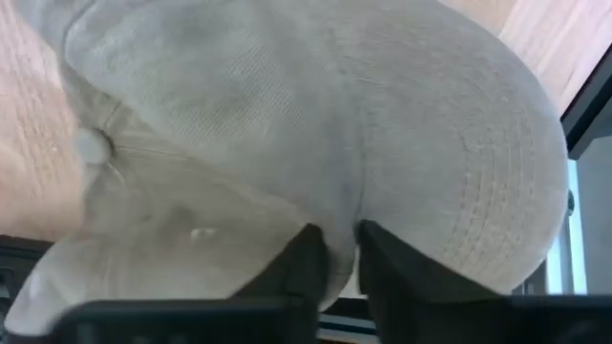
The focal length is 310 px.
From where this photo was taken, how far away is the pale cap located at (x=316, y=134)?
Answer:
10.6cm
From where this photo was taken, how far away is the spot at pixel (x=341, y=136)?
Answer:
10.8cm
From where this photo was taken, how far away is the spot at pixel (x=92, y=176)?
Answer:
14.6cm
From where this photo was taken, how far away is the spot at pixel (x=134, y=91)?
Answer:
10.8cm
